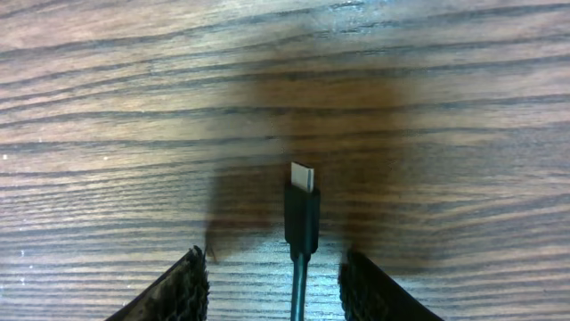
Determine the distance from point (x=562, y=82) to the desk near (x=108, y=107). Give it in m. Answer in a sentence.
Answer:
It's about 0.131 metres.
I'd like the distance from the camera to the charger near (x=302, y=209). Give it in m. Answer in a sentence.
Answer:
The charger near (x=302, y=209) sits about 0.089 metres away.
How far off is the desk near (x=108, y=107) from whoever took this picture in m? Tell me briefly.
Answer:
Looks like 0.094 metres.
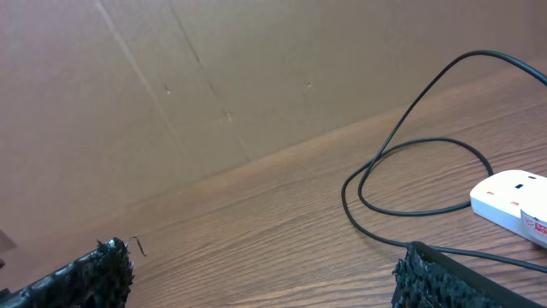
Determine the distance from the brown cardboard wall near (x=214, y=78) to point (x=160, y=144). Give it in m. Answer in a sentence.
Answer:
It's about 0.217 metres.
I'd like the distance from the camera to the brown cardboard wall near (x=214, y=78). Give it in m. Answer in a sentence.
Answer:
The brown cardboard wall near (x=214, y=78) sits about 0.596 metres away.
How far off is point (x=160, y=222) from whoever took this picture in m? Tell me briefly.
Answer:
Looks like 0.588 metres.
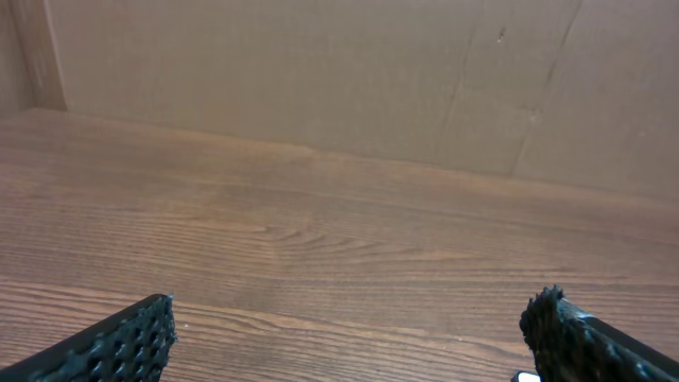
Determine the distance from the cardboard wall near (x=317, y=73) to point (x=355, y=349). Give it in m. Answer in a sentence.
Answer:
It's about 0.438 metres.
I'd like the distance from the camera to the cardboard wall near (x=317, y=73). Give it in m. Answer in a sentence.
Answer:
The cardboard wall near (x=317, y=73) sits about 0.571 metres away.
How far off is point (x=35, y=114) from whoever took this picture in m? Tell me briefly.
Answer:
Looks like 0.588 metres.
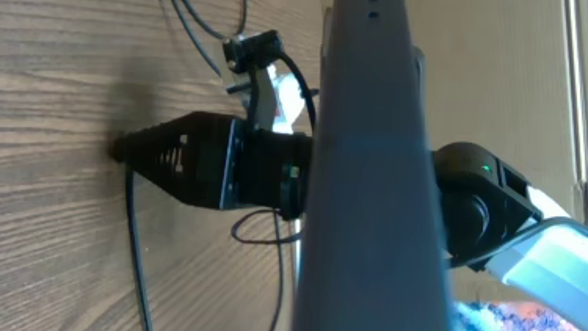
Determine the distance from point (x=121, y=201) to point (x=587, y=242). Give it in m. Answer in a sentence.
Answer:
It's about 0.338 metres.
I'd like the distance from the camera to point (x=587, y=242). Give it in m. Answer in a sentence.
Answer:
Point (x=587, y=242) sits about 0.323 metres away.
How far off is point (x=173, y=87) from whoever took this picture in m? Tell me briefly.
Answer:
Looks like 0.484 metres.
